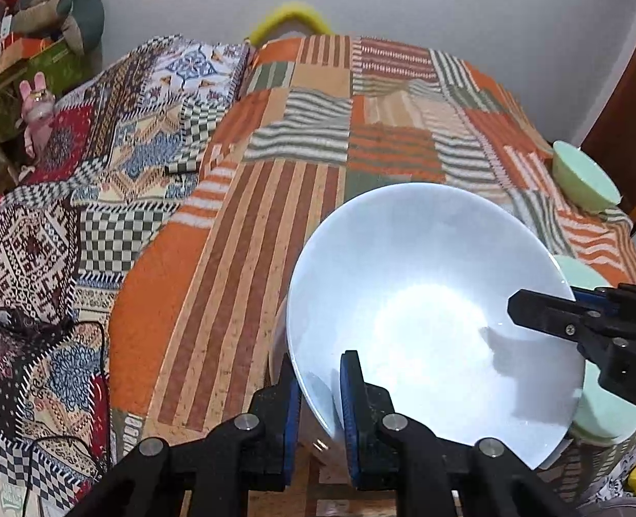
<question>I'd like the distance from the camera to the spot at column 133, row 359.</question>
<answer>0.202m.</answer>
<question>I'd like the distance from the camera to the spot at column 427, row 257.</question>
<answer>0.167m.</answer>
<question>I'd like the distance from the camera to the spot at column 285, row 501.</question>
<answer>0.148m.</answer>
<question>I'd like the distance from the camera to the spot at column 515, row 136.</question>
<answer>0.445m.</answer>
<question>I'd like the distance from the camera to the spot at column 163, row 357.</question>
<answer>0.207m.</answer>
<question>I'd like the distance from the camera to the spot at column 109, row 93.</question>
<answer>0.522m.</answer>
